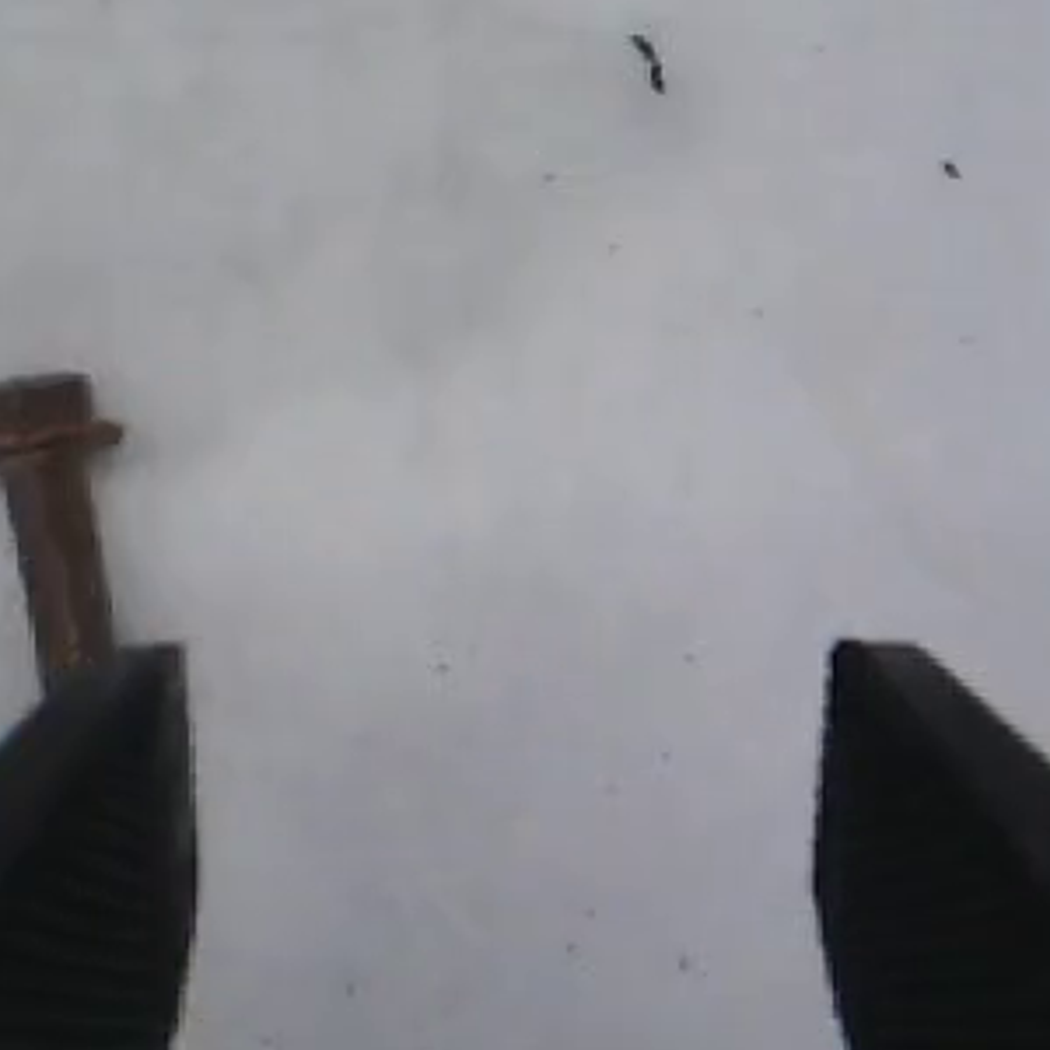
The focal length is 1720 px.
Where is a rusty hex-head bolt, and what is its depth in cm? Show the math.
Position in the image: (36, 432)
Edges: (9, 378), (111, 628)
Size in the image = √((111 − 9)² + (628 − 378)²) = 270 px
Physical size ≈ 3.4 cm
Distance from the camera = focal length × physical size ÷ size in the image = 1720 × 3.4 ÷ 270 = 21.7 cm
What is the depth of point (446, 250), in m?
0.25
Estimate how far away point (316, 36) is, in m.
0.25
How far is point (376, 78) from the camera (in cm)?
25.0
